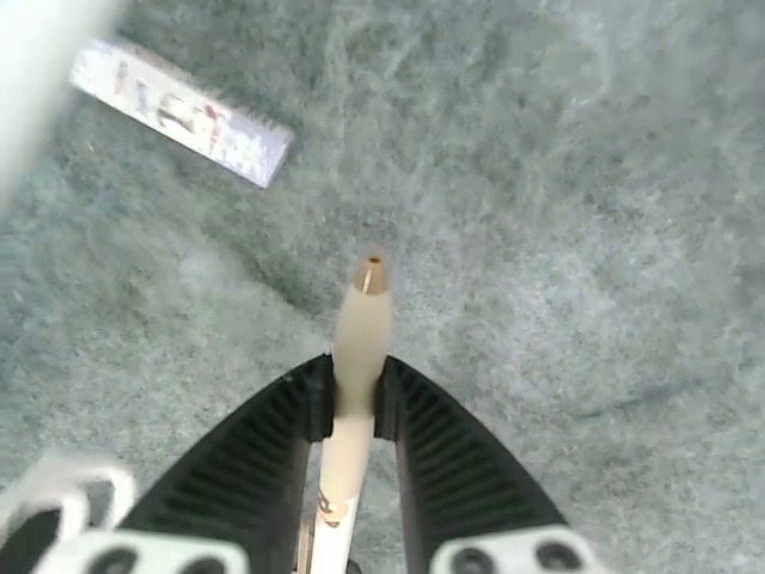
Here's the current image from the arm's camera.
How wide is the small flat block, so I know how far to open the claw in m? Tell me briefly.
0.017 m
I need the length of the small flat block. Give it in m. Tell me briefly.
Looks like 0.065 m.
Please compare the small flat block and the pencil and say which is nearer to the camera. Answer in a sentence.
It's the pencil.
